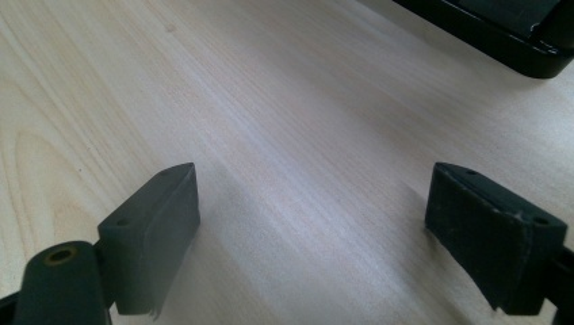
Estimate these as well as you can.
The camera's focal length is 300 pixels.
Please tell me the depth of the spot at (320, 132) as seen from the camera.
(1) 25.3cm
(2) 12.0cm
(3) 111.9cm
(4) 53.2cm
2
what is distance of the spot at (536, 295) to the camera
(1) 3.0cm
(2) 1.5cm
(3) 6.2cm
3
How far do you reckon the spot at (90, 92) is from the spot at (320, 132)?
(1) 5.1cm
(2) 21.6cm
(3) 10.5cm
3
Distance, the spot at (23, 109) to the spot at (119, 113)?
(1) 2.9cm
(2) 4.3cm
2
How far from the camera would you say the spot at (119, 113) is?
(1) 8.1cm
(2) 12.6cm
(3) 19.4cm
2
depth from camera for the spot at (23, 109)
(1) 26.3cm
(2) 12.7cm
2
What's the camera depth reading for the spot at (90, 92)?
(1) 100.7cm
(2) 25.9cm
(3) 13.2cm
(4) 51.1cm
3
